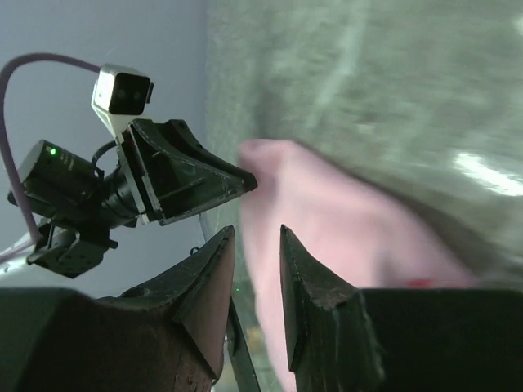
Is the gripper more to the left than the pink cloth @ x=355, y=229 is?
Yes.
